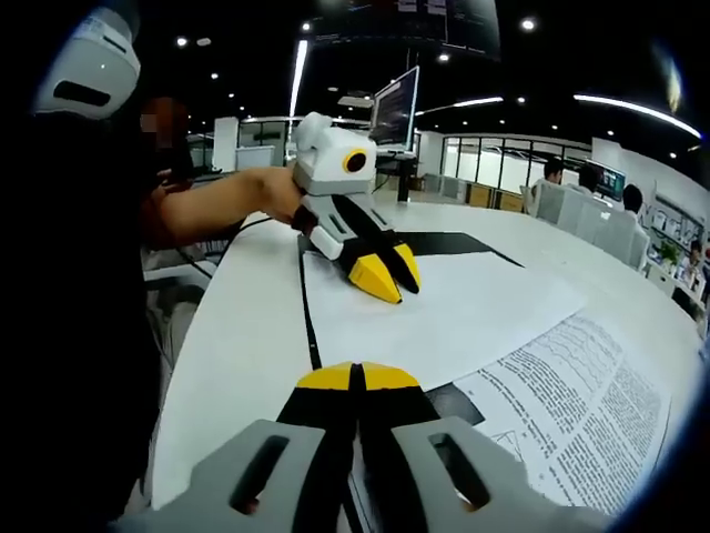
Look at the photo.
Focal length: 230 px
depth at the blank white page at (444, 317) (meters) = 0.18
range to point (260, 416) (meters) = 0.09
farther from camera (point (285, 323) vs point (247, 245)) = point (247, 245)
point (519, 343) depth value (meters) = 0.14
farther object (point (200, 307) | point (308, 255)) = point (308, 255)
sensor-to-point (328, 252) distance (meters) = 0.20
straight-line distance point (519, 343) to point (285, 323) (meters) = 0.18
